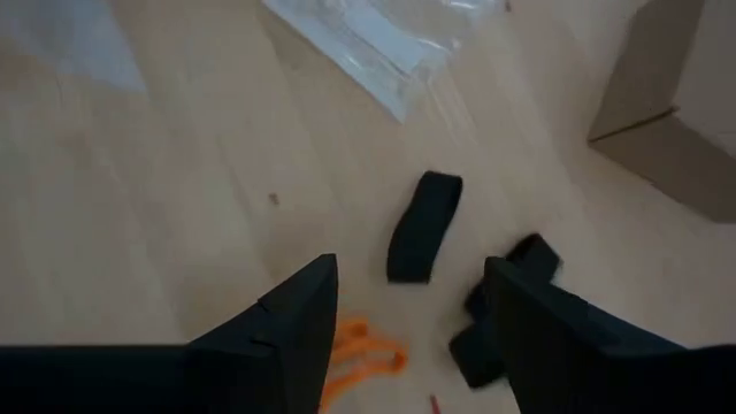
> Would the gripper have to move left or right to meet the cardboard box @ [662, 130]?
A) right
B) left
A) right
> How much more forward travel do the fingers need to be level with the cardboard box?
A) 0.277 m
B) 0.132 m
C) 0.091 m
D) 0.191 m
C) 0.091 m
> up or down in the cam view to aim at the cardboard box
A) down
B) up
B) up
